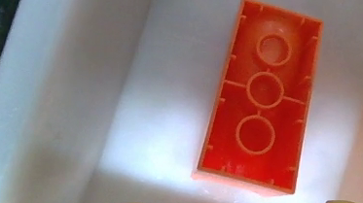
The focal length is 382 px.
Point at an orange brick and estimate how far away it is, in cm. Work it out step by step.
Pixel: (257, 98)
Opposite edges: (245, 181), (290, 12)
Span in pixels = sqrt((290 - 245)^2 + (181 - 12)^2) = 175 px
True span: about 6.1 cm
Depth = focal length * true span / span in pixels = 382 * 6.1 / 175 = 13.3 cm
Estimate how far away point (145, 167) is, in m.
0.153
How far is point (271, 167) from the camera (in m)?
0.125
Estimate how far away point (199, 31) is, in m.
0.156
